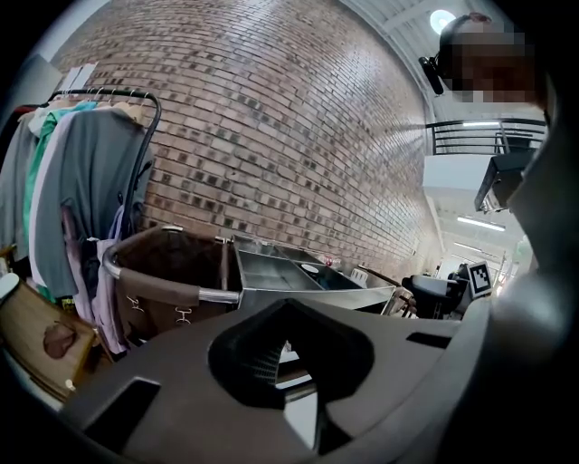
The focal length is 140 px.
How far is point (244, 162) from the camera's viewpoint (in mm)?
640

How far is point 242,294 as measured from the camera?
0.23 m

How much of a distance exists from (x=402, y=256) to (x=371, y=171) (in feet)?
5.33

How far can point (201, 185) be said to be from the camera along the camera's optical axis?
1.906ft

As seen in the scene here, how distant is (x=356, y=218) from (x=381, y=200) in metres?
0.42

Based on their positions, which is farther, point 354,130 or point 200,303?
point 354,130

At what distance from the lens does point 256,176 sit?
2.229 feet

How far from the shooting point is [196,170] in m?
0.56

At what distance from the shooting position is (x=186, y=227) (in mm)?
588

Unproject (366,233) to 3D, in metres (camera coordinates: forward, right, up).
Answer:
(1.162, 0.760, -0.055)

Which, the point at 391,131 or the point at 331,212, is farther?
the point at 391,131

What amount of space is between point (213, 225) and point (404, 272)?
3063 millimetres

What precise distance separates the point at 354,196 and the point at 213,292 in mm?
1095

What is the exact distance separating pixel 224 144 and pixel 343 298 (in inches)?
32.00

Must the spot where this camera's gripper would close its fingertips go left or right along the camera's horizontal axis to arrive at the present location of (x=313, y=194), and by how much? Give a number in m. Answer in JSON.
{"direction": "right", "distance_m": 0.169}

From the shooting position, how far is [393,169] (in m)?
1.20

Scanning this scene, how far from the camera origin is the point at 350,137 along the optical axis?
0.88 metres

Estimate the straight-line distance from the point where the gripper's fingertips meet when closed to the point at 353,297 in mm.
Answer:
381

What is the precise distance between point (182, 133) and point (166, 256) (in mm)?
581

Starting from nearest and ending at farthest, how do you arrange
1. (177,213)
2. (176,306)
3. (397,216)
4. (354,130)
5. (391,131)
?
(176,306), (177,213), (354,130), (391,131), (397,216)

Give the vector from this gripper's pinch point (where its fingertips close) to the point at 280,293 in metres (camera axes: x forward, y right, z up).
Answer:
(0.151, -0.018, -0.081)

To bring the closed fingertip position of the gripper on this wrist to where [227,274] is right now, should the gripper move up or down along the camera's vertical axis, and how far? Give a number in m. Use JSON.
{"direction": "down", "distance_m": 0.061}

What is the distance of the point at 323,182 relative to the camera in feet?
2.80

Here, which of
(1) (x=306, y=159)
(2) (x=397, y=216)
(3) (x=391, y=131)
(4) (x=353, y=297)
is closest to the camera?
(4) (x=353, y=297)

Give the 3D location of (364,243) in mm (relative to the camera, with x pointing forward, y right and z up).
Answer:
(1173, 740, -149)

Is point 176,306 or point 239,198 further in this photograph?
point 239,198

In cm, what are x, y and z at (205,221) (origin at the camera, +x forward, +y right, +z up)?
(62.2, -39.8, 3.0)
